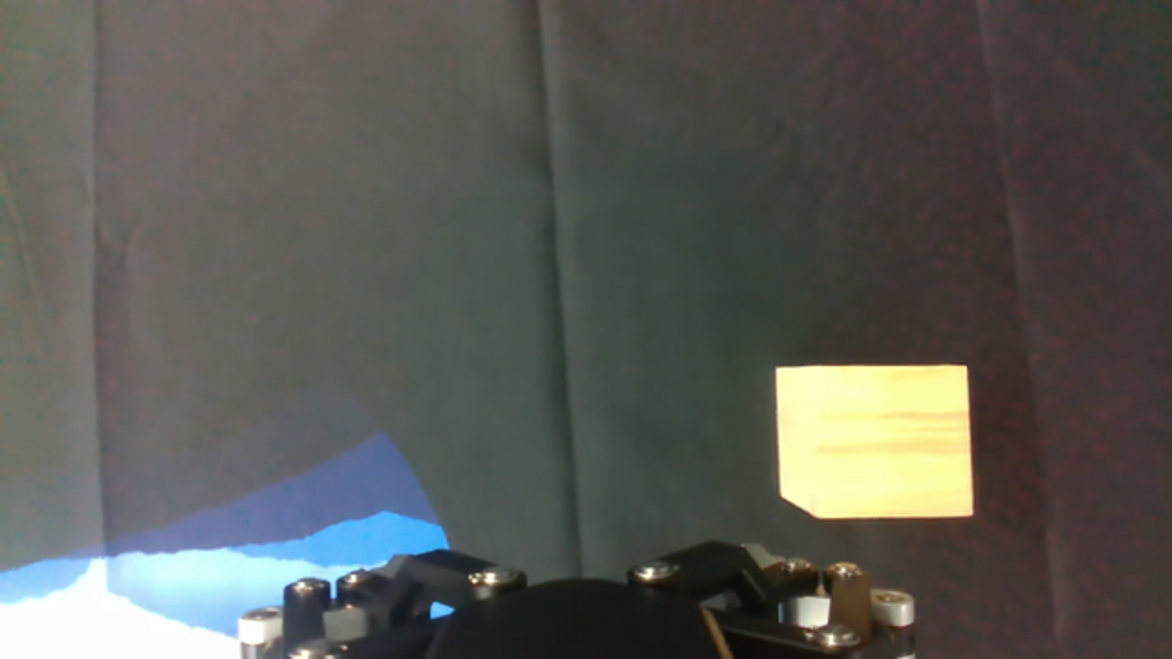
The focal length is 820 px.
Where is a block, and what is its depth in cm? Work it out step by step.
Position in the image: (872, 420)
Edge pixels: (779, 443), (970, 440)
Size in pixels = √((970 - 779)² + (443 - 440)²) = 191 px
Physical size ≈ 7.8 cm
Depth = focal length × physical size / size in pixels = 820 × 7.8 / 191 = 33.5 cm
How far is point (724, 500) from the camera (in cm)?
37.8
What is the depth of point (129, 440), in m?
0.38
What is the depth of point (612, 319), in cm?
38.4
